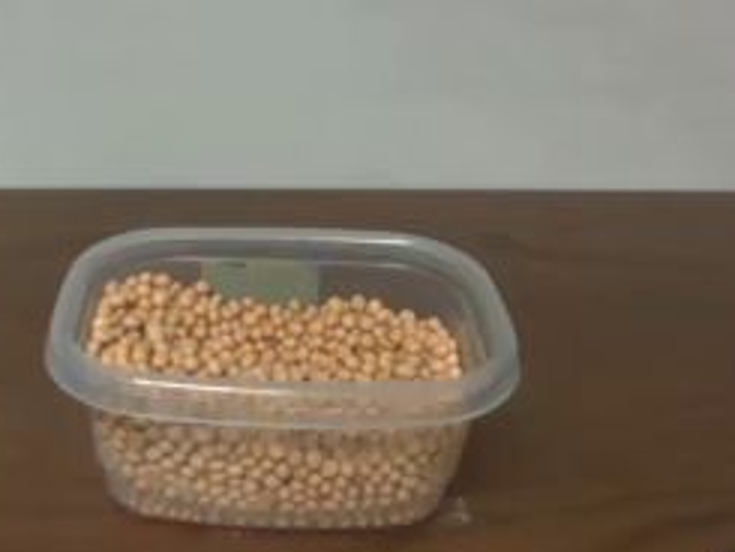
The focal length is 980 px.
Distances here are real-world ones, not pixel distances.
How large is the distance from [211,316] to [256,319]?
18mm

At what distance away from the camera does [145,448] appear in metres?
0.321

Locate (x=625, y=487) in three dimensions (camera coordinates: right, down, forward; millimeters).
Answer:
(97, 82, 395)

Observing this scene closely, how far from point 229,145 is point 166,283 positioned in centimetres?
24.4

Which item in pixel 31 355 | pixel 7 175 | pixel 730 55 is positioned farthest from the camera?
pixel 730 55

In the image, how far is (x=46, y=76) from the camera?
1.875 feet

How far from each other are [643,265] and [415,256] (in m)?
0.214

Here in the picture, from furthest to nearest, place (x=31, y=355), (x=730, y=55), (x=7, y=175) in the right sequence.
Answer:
(x=730, y=55) → (x=7, y=175) → (x=31, y=355)

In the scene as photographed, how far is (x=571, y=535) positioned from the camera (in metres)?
0.366

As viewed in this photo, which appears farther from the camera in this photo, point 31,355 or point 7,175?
point 7,175

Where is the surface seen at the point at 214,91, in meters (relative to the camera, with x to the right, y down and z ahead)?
(-0.095, -0.112, 0.594)

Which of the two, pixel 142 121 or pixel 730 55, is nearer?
pixel 142 121

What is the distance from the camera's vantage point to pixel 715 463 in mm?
415

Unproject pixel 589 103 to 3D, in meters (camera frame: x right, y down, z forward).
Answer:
(0.131, -0.104, 0.639)

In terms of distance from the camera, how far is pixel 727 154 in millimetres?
671

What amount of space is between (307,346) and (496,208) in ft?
0.917

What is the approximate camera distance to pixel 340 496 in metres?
0.337

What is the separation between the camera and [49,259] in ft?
1.707

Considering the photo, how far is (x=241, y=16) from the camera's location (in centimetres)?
57.7

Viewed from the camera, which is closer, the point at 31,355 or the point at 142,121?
the point at 31,355

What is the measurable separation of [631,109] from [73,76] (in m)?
0.343

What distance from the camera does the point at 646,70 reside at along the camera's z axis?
2.087 ft

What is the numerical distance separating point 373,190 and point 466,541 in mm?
317
